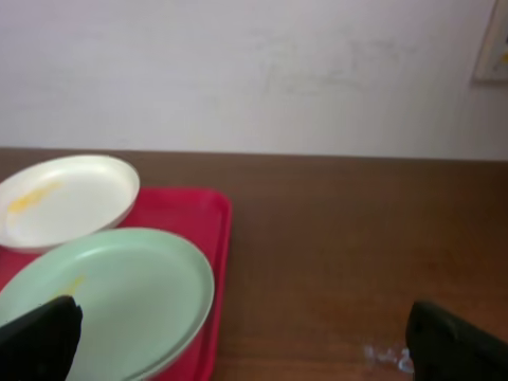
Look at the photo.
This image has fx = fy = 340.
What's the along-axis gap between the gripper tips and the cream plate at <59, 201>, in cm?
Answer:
Around 34 cm to go.
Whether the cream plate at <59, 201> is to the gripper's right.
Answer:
no
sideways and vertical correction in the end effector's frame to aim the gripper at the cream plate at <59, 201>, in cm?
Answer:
Move 25 cm to the left and 14 cm down.
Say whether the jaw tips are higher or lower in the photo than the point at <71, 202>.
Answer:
In the photo, the jaw tips appear lower than the point at <71, 202>.
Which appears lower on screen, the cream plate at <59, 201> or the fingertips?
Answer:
In the picture, the fingertips appear lower than the cream plate at <59, 201>.
